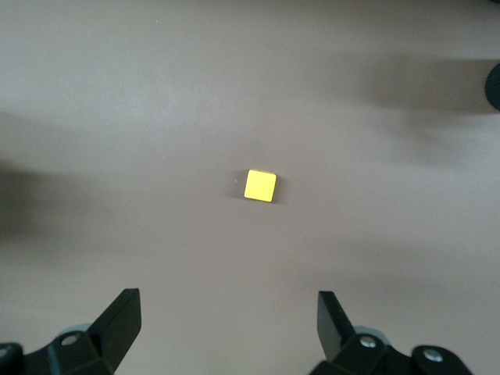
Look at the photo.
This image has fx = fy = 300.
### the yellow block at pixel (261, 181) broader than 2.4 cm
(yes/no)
Yes

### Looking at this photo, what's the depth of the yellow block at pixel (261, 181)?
21.2 in

